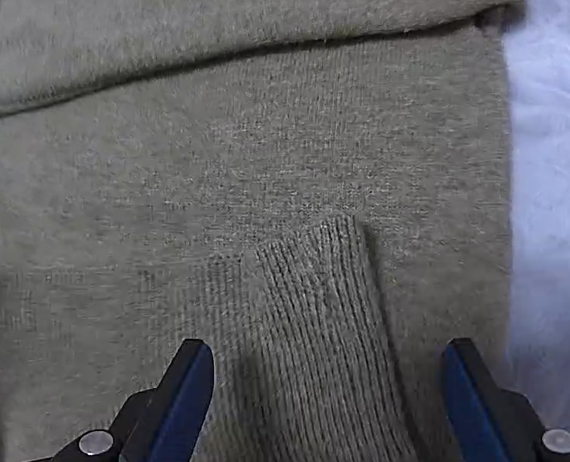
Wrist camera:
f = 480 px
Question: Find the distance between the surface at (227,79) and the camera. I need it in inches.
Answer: Approximately 6.5 in.

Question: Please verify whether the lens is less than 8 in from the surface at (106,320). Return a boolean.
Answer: True

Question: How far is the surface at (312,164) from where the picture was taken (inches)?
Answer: Approximately 5.8 in.

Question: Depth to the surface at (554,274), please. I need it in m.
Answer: Approximately 0.117 m.

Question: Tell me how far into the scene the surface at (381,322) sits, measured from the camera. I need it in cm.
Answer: Approximately 13.0 cm.

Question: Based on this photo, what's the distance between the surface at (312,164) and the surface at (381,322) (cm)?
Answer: Approximately 5.3 cm.

